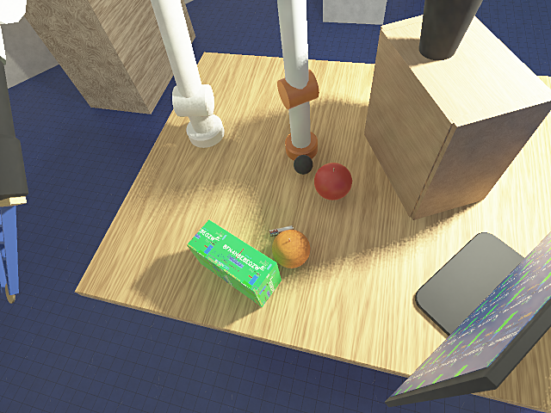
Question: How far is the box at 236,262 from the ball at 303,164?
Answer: 0.289 m

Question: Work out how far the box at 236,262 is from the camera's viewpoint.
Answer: 0.633 m

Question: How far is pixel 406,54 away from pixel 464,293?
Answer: 0.438 m

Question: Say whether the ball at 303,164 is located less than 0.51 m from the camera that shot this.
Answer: no

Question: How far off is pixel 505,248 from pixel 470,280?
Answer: 0.103 m

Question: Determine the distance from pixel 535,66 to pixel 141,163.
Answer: 2.406 m

